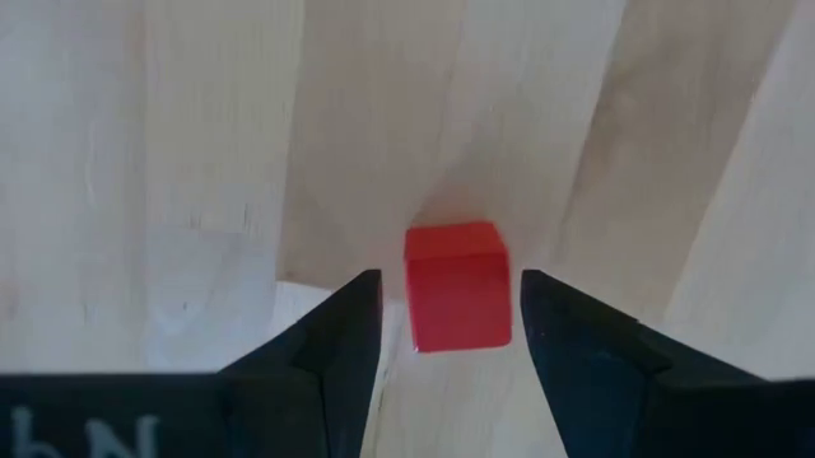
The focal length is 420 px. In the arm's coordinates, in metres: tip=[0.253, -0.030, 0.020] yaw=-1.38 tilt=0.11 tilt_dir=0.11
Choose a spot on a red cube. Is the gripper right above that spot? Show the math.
Red cube: at (457, 286)
Spot straight below the gripper: (443, 284)
Offset right in the image ≈ 0.004 m
Offset up in the image ≈ -0.001 m
Image right, in the arm's axes = (cos(yaw), sin(yaw)) = (cos(-1.38), sin(-1.38)) = (0.190, -0.982)
Image up, in the arm's axes = (-sin(yaw), cos(yaw)) = (0.982, 0.190)
Move = offset right * image right + offset up * image up = 0.004 * (0.190, -0.982) + (-0.001) * (0.982, 0.190) = (0.000, -0.004) m
New position = tip + move = (0.253, -0.030) + (0.000, -0.004) = (0.253, -0.034) m
Distance to move = sqrt(0.000^2 + (-0.004)^2) = 0.004 m
Lined up (within 0.02 m)? 0.004 < 0.02, so yes
